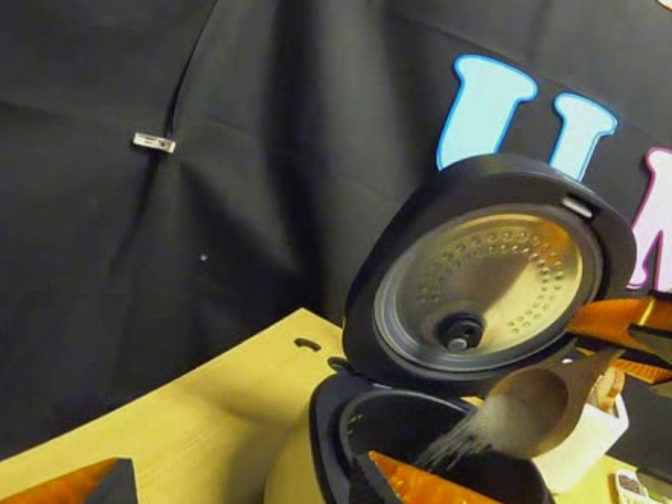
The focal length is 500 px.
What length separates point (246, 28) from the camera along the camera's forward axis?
0.943 m

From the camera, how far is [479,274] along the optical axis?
40.7 cm

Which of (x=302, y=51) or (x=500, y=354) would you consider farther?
(x=302, y=51)

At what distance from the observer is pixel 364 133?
0.937 metres

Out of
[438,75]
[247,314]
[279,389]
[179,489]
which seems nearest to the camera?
[179,489]

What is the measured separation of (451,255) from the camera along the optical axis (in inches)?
15.36

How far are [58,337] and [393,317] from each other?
2.574 feet

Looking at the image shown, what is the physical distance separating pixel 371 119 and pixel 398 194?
17.6cm

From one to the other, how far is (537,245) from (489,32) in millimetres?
704

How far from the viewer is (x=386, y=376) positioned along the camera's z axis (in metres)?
0.447

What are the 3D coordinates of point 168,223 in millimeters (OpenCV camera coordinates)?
(-355, -70, 991)

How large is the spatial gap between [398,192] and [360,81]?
265 mm

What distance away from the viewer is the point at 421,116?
92.7cm

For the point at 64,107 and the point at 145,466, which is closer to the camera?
the point at 145,466

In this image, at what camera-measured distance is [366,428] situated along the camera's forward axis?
434 millimetres

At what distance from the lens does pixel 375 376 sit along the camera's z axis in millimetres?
448

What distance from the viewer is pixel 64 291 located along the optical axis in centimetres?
85.5

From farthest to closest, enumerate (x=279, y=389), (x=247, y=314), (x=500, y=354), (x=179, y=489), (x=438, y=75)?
(x=247, y=314) → (x=438, y=75) → (x=279, y=389) → (x=500, y=354) → (x=179, y=489)

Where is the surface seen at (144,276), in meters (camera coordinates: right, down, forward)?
(-0.420, 0.063, 1.009)

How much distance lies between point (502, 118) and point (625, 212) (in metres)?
0.322

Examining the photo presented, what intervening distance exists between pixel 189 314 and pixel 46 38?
72.5cm

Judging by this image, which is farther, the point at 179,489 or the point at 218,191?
the point at 218,191

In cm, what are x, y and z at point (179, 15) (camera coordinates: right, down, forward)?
(-29.0, -53.4, 82.2)
